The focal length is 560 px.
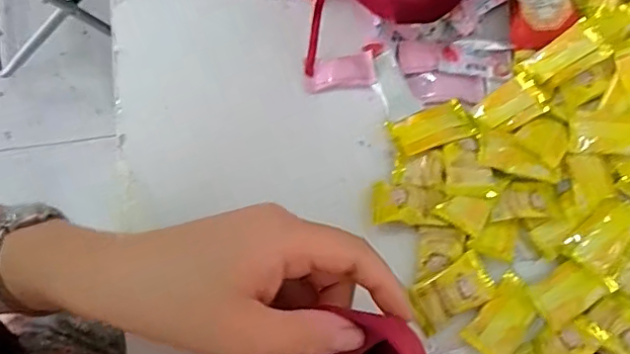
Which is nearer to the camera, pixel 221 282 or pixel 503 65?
pixel 221 282

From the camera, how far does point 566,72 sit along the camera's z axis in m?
0.401

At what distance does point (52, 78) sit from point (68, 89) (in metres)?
0.043

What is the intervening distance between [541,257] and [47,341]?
0.445 m

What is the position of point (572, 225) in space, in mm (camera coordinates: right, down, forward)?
(176, 33, 385)

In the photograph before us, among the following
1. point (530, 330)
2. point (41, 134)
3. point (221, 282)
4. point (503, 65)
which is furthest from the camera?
point (41, 134)

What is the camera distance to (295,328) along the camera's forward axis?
0.234 m

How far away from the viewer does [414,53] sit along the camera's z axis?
425 millimetres

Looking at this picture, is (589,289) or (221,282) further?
(589,289)

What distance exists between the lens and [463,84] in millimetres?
416

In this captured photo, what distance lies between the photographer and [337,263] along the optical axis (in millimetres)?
243

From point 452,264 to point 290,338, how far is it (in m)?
0.172

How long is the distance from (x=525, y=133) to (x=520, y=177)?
0.031m

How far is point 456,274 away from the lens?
370mm

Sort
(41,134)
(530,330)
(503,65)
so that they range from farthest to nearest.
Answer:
(41,134)
(503,65)
(530,330)

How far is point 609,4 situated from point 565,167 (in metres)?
0.127

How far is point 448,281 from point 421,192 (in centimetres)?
6.4

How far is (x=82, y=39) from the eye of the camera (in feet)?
4.129

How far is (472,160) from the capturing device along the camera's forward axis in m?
0.387

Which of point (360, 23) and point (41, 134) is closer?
point (360, 23)

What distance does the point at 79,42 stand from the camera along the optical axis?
4.120ft

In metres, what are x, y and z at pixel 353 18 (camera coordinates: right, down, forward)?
(0.030, -0.121, 0.431)

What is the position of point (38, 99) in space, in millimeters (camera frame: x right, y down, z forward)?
(-617, -173, 1261)
